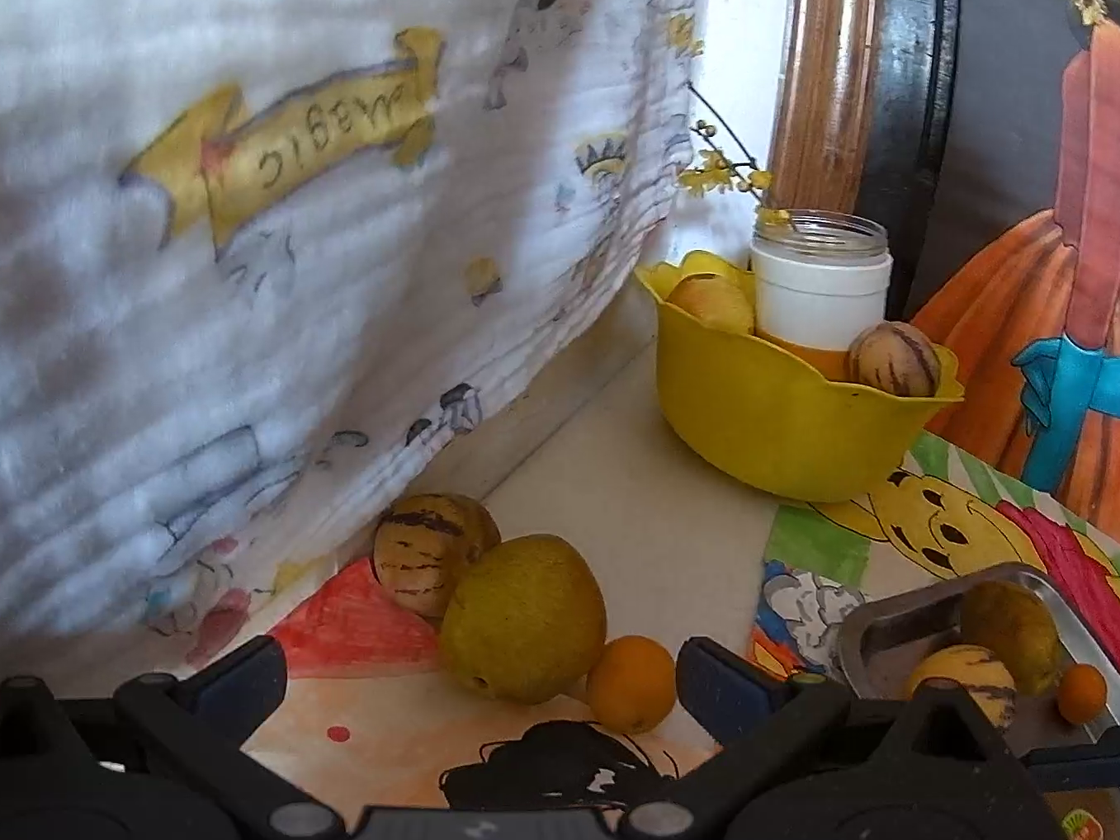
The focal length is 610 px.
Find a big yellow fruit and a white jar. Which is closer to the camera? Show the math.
Big yellow fruit: pixel (524, 622), depth ~ 18.8 cm
White jar: pixel (822, 269), depth ~ 25.6 cm
Compare the depths: 18.8 < 25.6
Closer: big yellow fruit
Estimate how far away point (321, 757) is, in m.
0.180
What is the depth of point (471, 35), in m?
0.100
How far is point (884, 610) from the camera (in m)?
0.241
